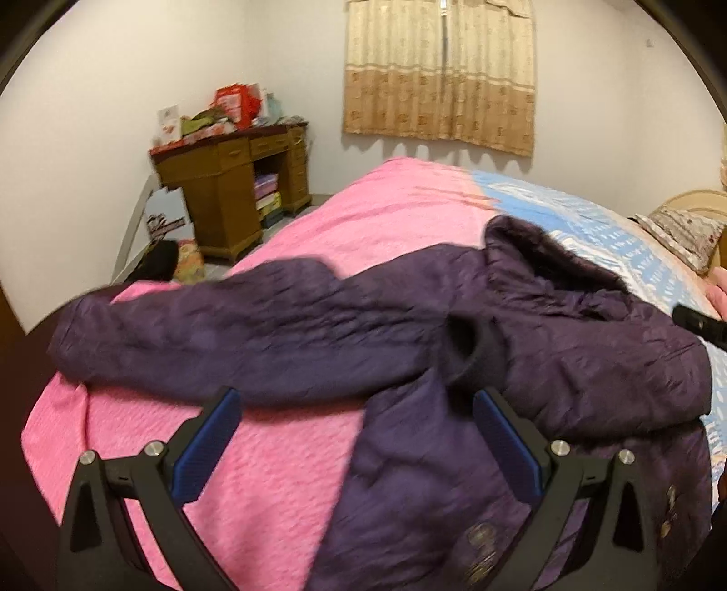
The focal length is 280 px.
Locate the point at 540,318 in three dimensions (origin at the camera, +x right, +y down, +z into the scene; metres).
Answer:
(0.207, 0.006, 0.257)

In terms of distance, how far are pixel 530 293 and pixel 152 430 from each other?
0.397 meters

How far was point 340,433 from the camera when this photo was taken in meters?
0.183

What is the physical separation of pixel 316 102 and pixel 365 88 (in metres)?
0.413

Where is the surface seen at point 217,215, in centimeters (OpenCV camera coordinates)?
(-72.9, -51.8, 128.8)

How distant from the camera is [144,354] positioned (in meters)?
0.192

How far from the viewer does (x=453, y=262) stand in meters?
0.310

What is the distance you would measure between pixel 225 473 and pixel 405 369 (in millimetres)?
153

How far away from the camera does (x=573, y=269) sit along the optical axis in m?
0.298

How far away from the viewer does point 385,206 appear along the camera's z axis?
1.650ft

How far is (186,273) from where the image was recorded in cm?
124.3

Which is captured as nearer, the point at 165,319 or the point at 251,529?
the point at 251,529

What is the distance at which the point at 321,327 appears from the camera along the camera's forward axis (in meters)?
0.218

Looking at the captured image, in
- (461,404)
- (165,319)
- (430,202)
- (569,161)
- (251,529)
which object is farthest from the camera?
(569,161)

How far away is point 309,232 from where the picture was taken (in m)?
0.407

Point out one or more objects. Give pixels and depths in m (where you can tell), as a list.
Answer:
- pink cover (386, 213): 0.467 m
- curtain (440, 73)
- dark cuff (472, 350)
- cluttered wooden desk (236, 181): 1.301 m
- blue patterned cover (604, 232)
- pillow (685, 237)

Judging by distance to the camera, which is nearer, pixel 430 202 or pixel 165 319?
pixel 165 319

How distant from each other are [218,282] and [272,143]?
169.6 centimetres
